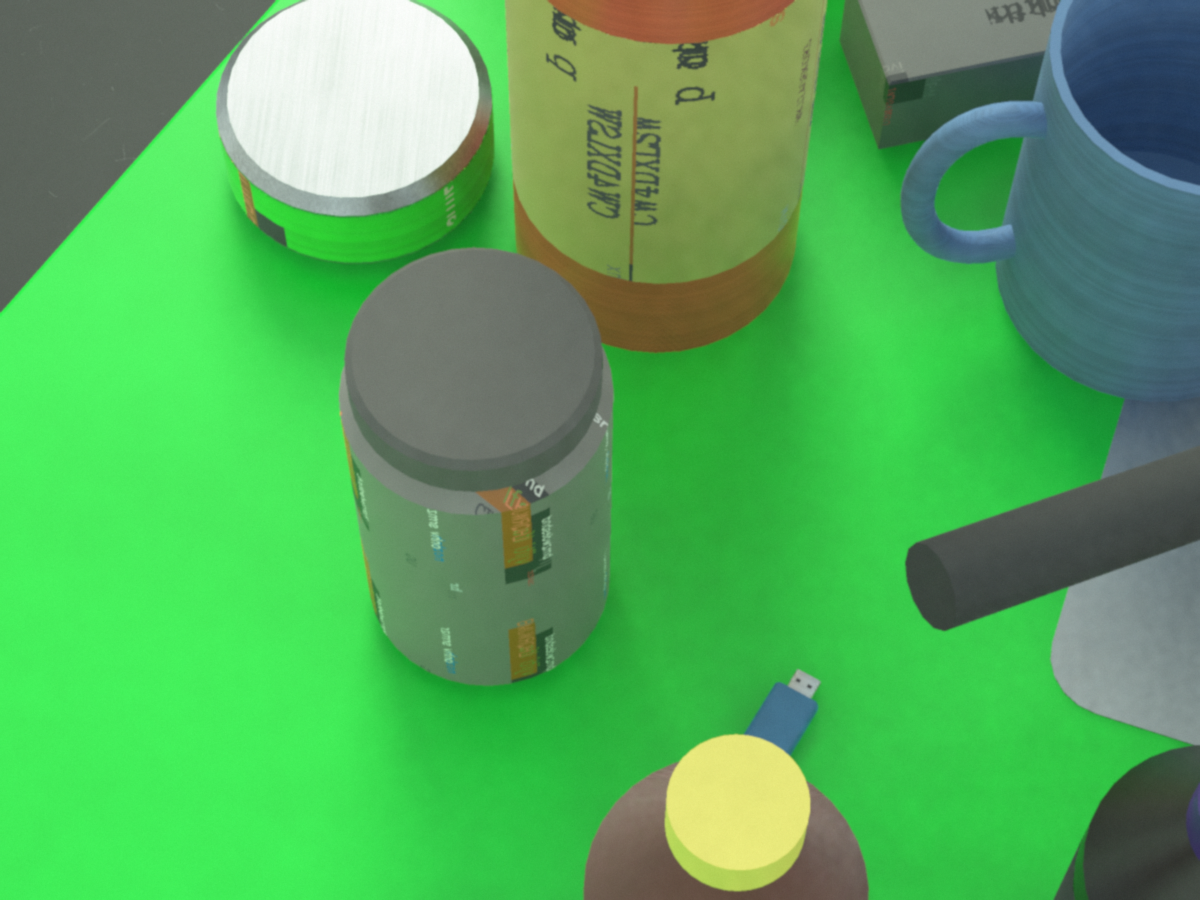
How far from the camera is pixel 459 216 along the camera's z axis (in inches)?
32.75

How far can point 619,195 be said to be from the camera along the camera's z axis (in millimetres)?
746

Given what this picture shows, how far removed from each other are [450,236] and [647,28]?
0.577 feet

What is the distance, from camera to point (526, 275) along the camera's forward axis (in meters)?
0.675

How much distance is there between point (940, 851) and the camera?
74.3 centimetres

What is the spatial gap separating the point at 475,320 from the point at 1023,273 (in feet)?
0.676

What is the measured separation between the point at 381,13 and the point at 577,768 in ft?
0.813

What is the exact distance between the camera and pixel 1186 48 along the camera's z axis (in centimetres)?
80.1

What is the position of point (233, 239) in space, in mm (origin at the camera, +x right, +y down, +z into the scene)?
(-114, -66, 837)

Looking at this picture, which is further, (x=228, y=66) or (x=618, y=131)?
(x=228, y=66)

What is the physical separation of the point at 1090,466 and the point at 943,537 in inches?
7.22

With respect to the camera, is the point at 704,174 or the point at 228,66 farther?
the point at 228,66

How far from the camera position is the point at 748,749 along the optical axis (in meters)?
0.565

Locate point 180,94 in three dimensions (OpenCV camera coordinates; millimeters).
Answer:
(-282, -239, 1804)

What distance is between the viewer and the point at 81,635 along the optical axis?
2.536 feet

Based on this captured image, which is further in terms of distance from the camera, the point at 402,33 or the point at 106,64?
the point at 106,64

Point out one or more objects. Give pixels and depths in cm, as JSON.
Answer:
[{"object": "mug", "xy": [1090, 205], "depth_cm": 74.3}, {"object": "jar", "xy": [480, 463], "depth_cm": 65.1}]

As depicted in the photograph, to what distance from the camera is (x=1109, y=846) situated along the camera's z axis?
630 millimetres
